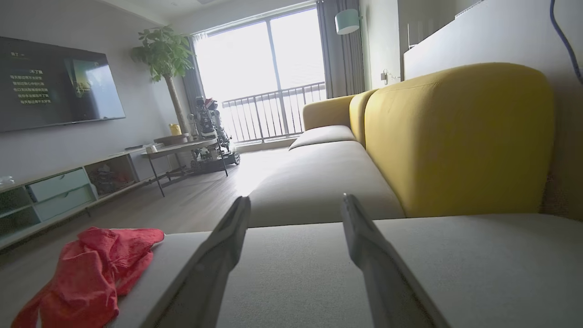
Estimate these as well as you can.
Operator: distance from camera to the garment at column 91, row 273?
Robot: 0.37 m
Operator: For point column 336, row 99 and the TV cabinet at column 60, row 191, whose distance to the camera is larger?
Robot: point column 336, row 99
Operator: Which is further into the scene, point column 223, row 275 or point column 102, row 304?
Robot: point column 102, row 304
